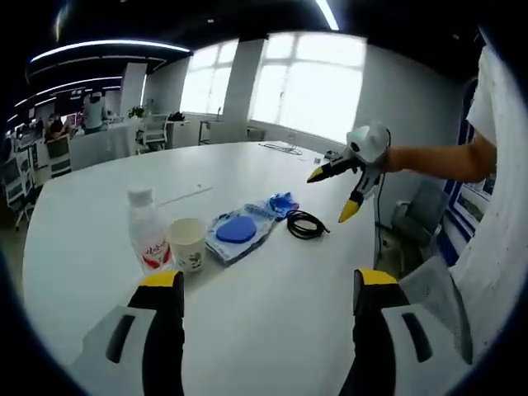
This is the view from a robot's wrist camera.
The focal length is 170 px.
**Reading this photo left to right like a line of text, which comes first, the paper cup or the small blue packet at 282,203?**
the paper cup

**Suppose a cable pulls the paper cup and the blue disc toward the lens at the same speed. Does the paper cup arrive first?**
yes

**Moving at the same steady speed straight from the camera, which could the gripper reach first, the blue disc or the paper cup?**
the paper cup

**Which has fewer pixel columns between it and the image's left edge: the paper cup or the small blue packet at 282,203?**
the paper cup

